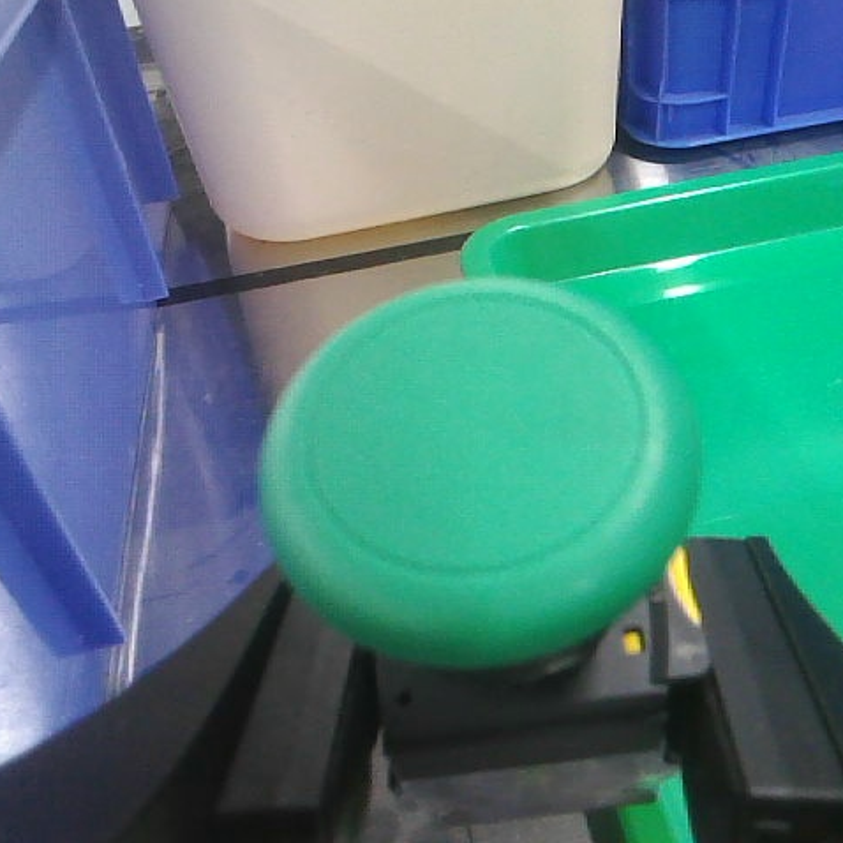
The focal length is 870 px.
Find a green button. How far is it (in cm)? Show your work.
Pixel: (484, 459)
Opposite edges: (269, 530), (691, 417)
Span in pixels = sqrt((691 - 269)^2 + (530 - 417)^2) = 437 px
True span ≈ 3.6 cm
Distance = focal length * true span / span in pixels = 870 * 3.6 / 437 = 7.2 cm
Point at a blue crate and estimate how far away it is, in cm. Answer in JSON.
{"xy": [718, 67], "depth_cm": 47.5}
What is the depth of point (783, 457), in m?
0.308
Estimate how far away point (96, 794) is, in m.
0.066
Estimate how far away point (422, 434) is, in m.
0.073
